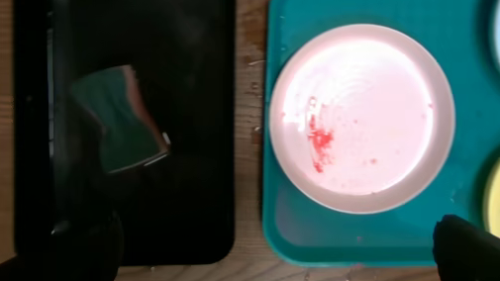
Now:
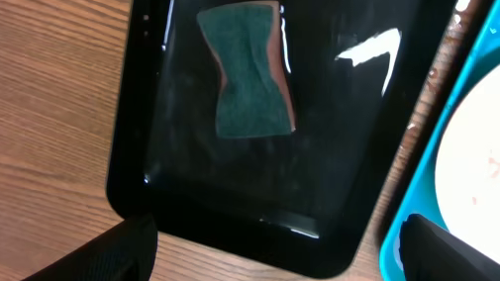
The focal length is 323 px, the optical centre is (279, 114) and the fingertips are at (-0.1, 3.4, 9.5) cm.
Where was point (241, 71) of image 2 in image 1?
[110, 118]
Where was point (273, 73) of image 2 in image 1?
[137, 113]
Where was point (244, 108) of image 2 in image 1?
[119, 144]
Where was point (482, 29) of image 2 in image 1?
[268, 48]
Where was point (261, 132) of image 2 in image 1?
[139, 159]
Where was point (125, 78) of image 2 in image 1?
[18, 153]
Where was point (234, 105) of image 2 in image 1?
[111, 144]
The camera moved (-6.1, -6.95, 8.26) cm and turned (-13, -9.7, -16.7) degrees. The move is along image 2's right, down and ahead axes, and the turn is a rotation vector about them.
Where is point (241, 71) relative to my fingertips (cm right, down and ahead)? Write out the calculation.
In image 1: (110, 118)
Lens distortion: small
With the camera's turn undone = (110, 118) rotated by (13, 9.7, 16.7) degrees = (185, 7)
Parallax in y = 7 - 71 = -64 px
Pixels from centre = 7 - 114 = -107 px
Depth = (focal length * move down - pixels from centre * move ahead) / parallax = (323 * (-6.95) - (-107) * 8.26) / (-64) = (-2244.85 - (-883.82)) / (-64) = -1361.03 / (-64) = 21.3 cm
Right of the camera = (x - centre x) * depth / focal length = (241 - 279) * 21.3 / 323 = -2.5 cm
Down from the camera = (y - centre y) * depth / focal length = (71 - 114) * 21.3 / 323 = -2.8 cm
Offset = (right, down, depth) - fingertips = (-2.5, -2.8, 21.3) - (-0.1, 3.4, 9.5) = (-2.4, -6.2, 11.8) cm
Would the fingertips close on that exact spot? no
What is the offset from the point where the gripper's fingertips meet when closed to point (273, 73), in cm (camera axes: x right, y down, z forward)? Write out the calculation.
In image 1: (137, 113)
Lens distortion: small
With the camera's turn undone = (137, 113) rotated by (13, 9.7, 16.7) degrees = (210, 9)
Parallax in y = 9 - 73 = -64 px
Pixels from centre = 9 - 114 = -105 px
Depth = (focal length * move down - pixels from centre * move ahead) / parallax = (323 * (-6.95) - (-105) * 8.26) / (-64) = (-2244.85 - (-867.3)) / (-64) = -1377.55 / (-64) = 21.5 cm
Right of the camera = (x - centre x) * depth / focal length = (273 - 279) * 21.5 / 323 = -0.4 cm
Down from the camera = (y - centre y) * depth / focal length = (73 - 114) * 21.5 / 323 = -2.7 cm
Offset = (right, down, depth) - fingertips = (-0.4, -2.7, 21.5) - (-0.1, 3.4, 9.5) = (-0.3, -6.1, 12.0) cm
Would the fingertips close on that exact spot? no
